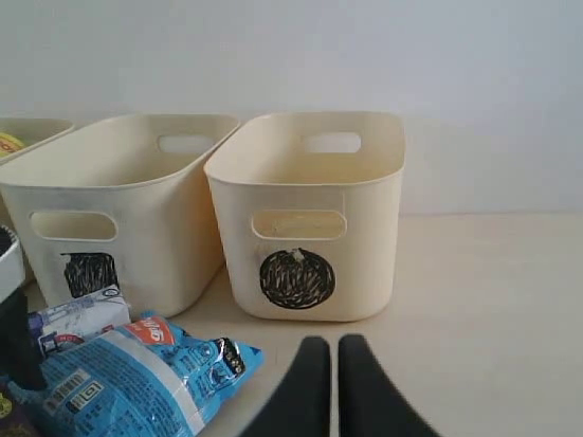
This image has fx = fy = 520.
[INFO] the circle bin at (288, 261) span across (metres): 0.155
